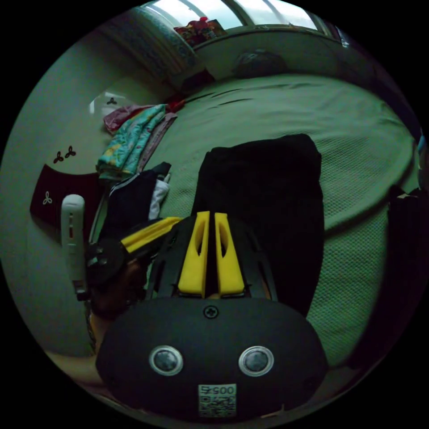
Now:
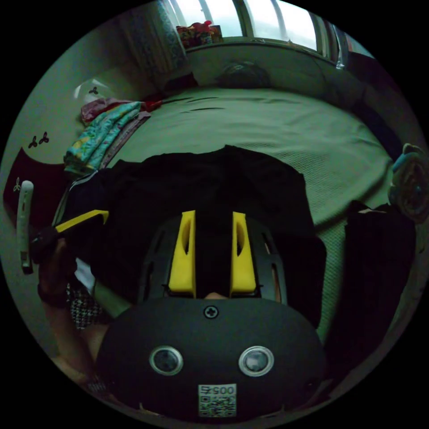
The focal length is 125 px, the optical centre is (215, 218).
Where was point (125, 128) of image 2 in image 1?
[154, 130]
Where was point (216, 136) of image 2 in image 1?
[255, 128]
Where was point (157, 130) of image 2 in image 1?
[189, 129]
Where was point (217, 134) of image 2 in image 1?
[256, 125]
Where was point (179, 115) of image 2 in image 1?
[208, 111]
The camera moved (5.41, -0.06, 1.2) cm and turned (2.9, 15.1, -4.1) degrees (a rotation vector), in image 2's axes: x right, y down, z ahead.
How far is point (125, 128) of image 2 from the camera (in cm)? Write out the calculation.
Same point in image 1: (154, 130)
Lens distortion: too large to triangulate
Estimated depth ≈ 52.4 cm
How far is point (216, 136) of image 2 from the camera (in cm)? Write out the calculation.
Same point in image 1: (255, 128)
Lens distortion: too large to triangulate
Estimated depth ≈ 36.9 cm
